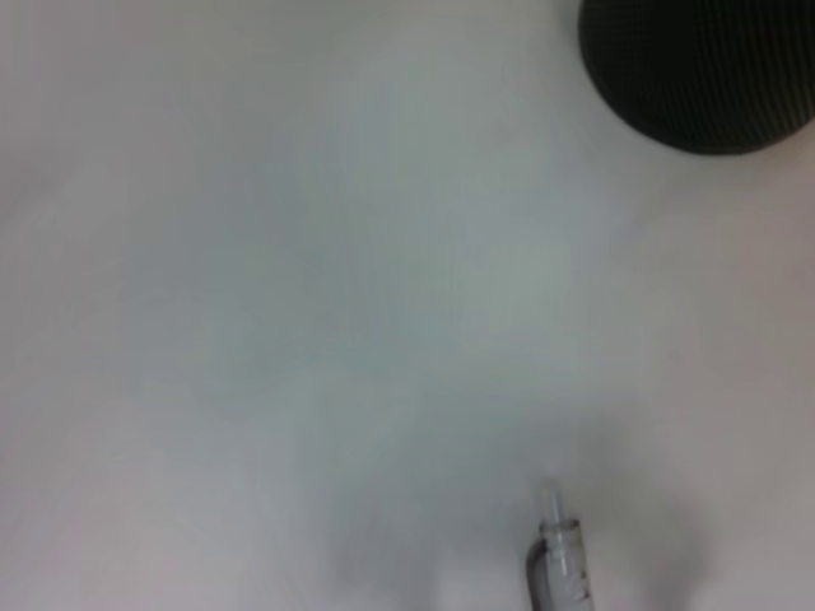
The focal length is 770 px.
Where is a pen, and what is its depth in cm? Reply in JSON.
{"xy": [559, 565], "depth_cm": 20.6}
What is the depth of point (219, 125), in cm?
23.7
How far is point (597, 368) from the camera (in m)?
0.222
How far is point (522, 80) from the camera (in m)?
0.239
